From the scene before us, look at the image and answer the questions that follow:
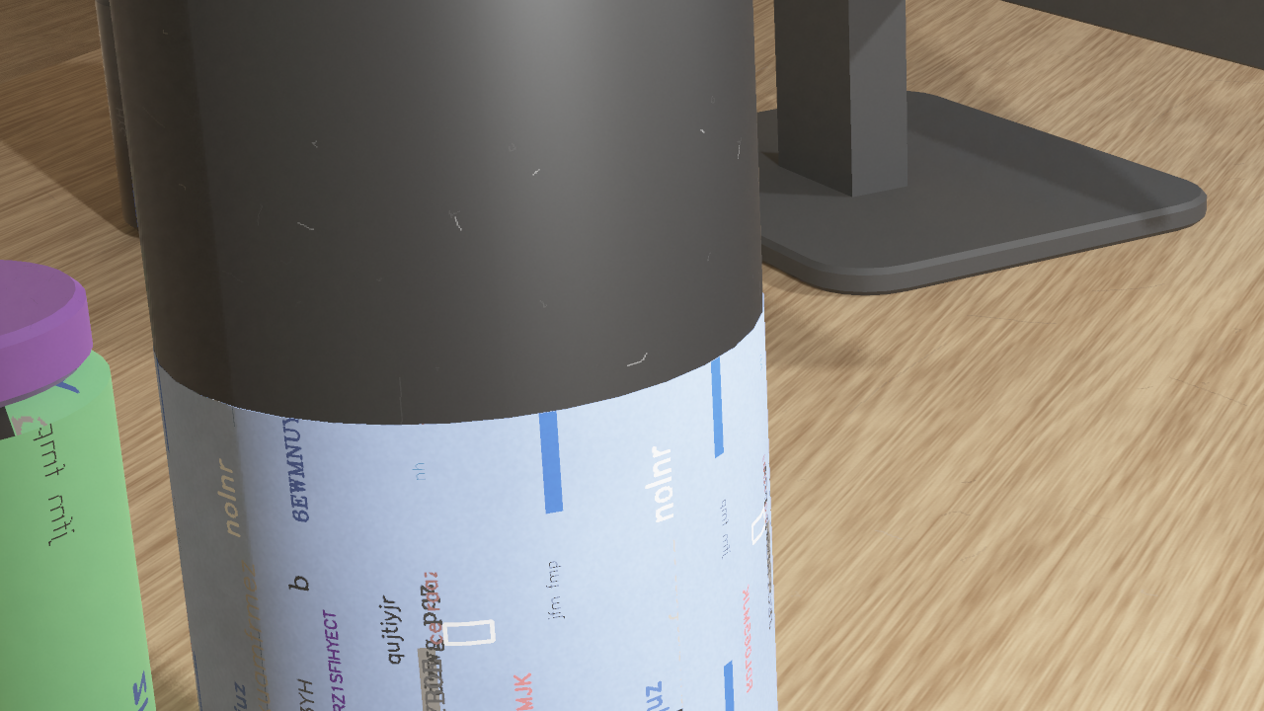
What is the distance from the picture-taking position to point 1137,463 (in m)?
0.670

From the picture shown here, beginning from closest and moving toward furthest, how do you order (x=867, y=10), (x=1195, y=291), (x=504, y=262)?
(x=504, y=262)
(x=1195, y=291)
(x=867, y=10)

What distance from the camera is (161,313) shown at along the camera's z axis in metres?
0.322

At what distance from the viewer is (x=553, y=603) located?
0.313m

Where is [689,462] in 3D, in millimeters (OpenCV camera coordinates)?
(8, 14, 319)

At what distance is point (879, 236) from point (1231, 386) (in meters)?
0.167

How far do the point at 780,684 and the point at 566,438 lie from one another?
0.264 meters

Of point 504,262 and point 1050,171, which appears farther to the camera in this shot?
point 1050,171

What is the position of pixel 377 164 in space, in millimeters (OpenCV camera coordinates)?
(-31, -23, 291)

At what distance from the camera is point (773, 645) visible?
0.354 m

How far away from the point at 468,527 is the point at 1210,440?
1.379 ft

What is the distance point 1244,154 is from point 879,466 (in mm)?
355

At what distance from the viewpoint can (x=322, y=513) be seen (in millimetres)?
310

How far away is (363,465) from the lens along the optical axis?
30.5cm

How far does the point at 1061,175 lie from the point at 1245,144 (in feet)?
0.362

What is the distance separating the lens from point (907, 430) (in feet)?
2.306

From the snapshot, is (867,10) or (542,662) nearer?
(542,662)

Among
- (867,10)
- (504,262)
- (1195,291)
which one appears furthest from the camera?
(867,10)

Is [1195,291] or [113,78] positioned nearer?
[1195,291]

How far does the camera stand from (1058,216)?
862 mm

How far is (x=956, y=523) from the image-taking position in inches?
25.13

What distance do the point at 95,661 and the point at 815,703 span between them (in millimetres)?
163

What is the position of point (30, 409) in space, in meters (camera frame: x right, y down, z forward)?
(-0.124, 0.011, 0.488)
